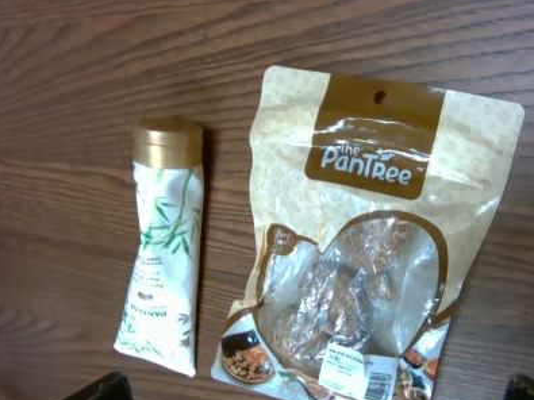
Question: As the image shows it, is the brown PanTree pouch left or right of the gold cap seen at (166, 137)?
Answer: Right

Question: In the frame, is the small white label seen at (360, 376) left or right of the gripper jaws?
Answer: Right

Question: Considering only the vertical axis of the image, is the small white label down or up from the brown PanTree pouch?
Answer: Down

Question: To put the small white label at the gold cap seen at (166, 137), which way in the frame must it move? Answer with up or down.
Answer: Up

